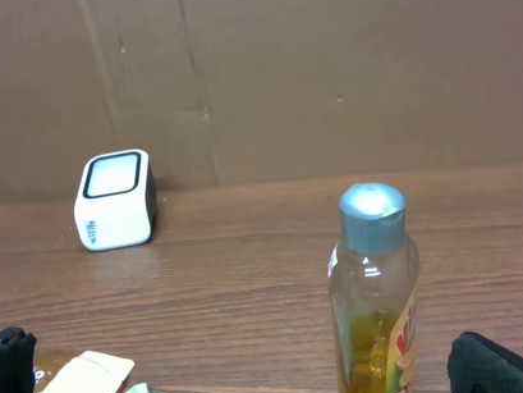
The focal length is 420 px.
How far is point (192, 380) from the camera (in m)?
0.320
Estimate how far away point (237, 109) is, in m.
0.599
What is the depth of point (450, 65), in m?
0.529
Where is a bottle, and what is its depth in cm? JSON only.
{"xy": [374, 260], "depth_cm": 19.8}
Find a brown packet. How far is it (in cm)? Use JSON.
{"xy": [78, 378], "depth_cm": 31.0}
